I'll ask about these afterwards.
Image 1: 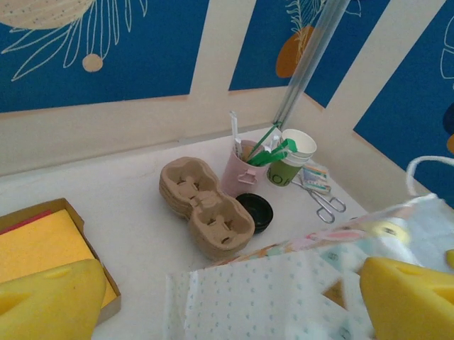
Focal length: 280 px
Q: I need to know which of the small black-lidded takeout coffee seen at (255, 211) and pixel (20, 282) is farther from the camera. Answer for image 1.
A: It's the small black-lidded takeout coffee seen at (255, 211).
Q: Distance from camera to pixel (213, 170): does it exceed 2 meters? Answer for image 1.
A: No
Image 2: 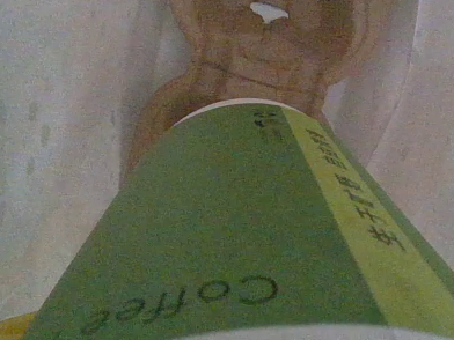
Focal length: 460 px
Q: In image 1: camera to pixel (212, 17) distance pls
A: About 0.591 meters.
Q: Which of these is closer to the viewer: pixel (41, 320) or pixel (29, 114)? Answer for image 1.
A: pixel (41, 320)
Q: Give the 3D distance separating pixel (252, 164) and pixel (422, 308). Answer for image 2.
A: I get 0.039 meters.
